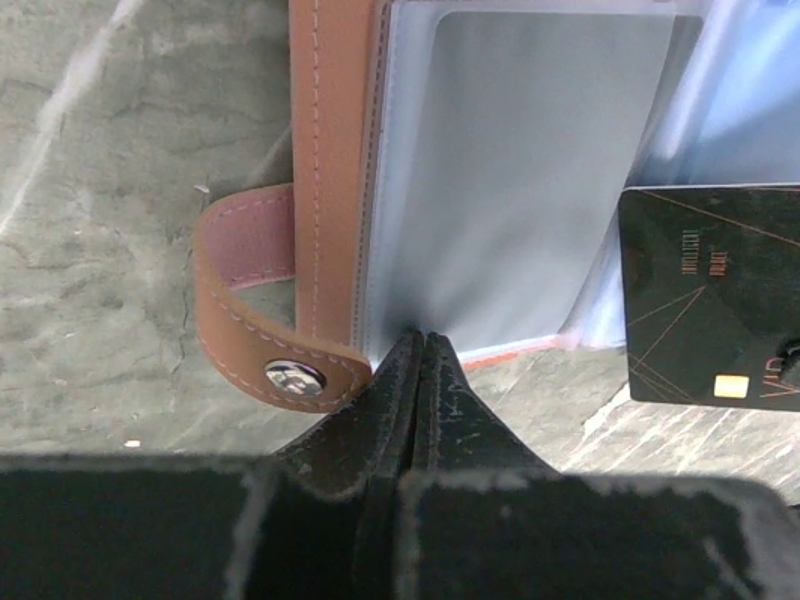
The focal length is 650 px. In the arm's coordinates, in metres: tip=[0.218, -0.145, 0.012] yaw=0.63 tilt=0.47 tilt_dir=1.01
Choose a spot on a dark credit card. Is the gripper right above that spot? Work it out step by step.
Dark credit card: at (752, 260)
Where the gripper would land: (424, 341)
Error right in the image ≈ 0.070 m
Error up in the image ≈ 0.017 m
Image right, in the arm's axes = (cos(yaw), sin(yaw)) = (cos(0.63), sin(0.63)) = (0.808, 0.589)
Image up, in the arm's axes = (-sin(yaw), cos(yaw)) = (-0.589, 0.808)
Move = error right · image right + error up · image up = 0.070 · (0.808, 0.589) + 0.017 · (-0.589, 0.808) = (0.047, 0.055) m
Target = tip + move = (0.218, -0.145) + (0.047, 0.055) = (0.265, -0.090) m
Distance to move = √(0.047² + 0.055²) = 0.072 m
Lined up (within 0.02 m)? 0.072 ≥ 0.02, so no
